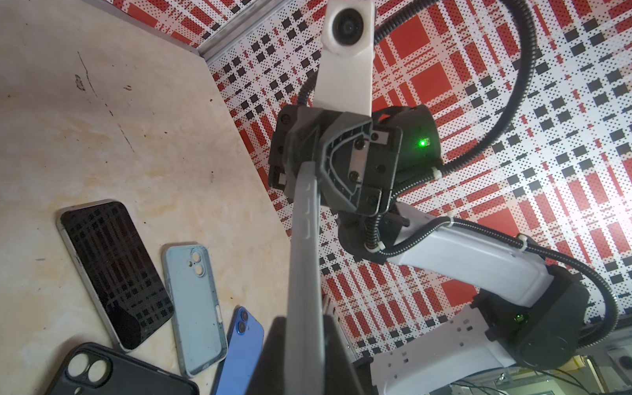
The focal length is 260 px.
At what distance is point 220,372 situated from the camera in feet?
1.164

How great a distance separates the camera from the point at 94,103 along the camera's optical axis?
0.328 meters

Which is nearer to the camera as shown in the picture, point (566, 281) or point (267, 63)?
point (566, 281)

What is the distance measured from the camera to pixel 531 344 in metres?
0.334

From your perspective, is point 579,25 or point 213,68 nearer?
point 579,25

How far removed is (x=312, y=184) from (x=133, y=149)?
0.350 metres

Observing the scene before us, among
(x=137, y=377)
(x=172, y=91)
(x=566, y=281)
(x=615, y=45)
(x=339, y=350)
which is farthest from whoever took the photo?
(x=615, y=45)

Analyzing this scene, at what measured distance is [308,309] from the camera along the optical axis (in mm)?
80

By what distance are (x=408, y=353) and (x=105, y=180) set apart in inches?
18.78

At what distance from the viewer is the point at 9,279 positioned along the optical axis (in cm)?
20.5

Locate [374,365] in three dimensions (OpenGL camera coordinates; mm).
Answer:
(92, -251, -450)

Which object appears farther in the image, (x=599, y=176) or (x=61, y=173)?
(x=599, y=176)

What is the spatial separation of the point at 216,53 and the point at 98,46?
378 mm

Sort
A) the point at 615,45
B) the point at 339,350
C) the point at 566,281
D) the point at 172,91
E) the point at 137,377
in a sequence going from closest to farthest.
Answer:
the point at 339,350 → the point at 137,377 → the point at 566,281 → the point at 172,91 → the point at 615,45

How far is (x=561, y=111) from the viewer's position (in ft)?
1.961

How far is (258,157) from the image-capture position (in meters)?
0.755

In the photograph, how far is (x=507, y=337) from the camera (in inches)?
13.88

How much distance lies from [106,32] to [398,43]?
593mm

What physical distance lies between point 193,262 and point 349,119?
320 mm

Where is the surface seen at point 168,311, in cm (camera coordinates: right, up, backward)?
(-17.6, -12.6, -31.3)

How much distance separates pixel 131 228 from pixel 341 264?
565 mm

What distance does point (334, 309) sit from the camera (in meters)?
0.802

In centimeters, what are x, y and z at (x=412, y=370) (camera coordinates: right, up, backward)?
(13.8, -23.2, -40.7)
